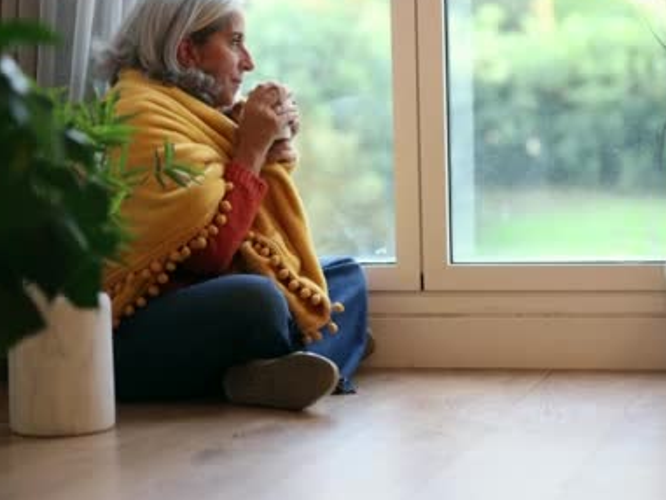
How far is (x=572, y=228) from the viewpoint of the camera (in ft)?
9.97

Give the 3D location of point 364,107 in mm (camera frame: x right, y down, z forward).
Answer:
(70, -316, 3143)

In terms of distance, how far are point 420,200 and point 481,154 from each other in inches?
6.5

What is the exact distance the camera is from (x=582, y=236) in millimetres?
3035

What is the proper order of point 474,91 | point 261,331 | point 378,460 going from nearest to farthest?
1. point 378,460
2. point 261,331
3. point 474,91

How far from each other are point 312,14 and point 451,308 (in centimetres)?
72

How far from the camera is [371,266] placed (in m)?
3.12

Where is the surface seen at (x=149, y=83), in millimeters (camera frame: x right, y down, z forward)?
(-358, -326, 2768)

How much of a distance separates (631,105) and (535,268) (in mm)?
398

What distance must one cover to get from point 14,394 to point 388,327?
97 cm

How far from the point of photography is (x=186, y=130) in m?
2.68

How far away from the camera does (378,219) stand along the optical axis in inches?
124

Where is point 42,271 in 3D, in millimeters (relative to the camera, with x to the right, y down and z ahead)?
(-182, 14, 892)

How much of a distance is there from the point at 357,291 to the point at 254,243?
0.31m

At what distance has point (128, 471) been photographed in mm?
2034

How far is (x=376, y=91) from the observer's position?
3.13 meters

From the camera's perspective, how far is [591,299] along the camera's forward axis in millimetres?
2988

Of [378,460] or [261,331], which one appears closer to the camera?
[378,460]

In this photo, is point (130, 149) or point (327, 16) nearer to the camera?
point (130, 149)

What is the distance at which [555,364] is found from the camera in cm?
300

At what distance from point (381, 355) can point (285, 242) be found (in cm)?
43

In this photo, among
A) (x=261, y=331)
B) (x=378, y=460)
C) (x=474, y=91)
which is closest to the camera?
(x=378, y=460)
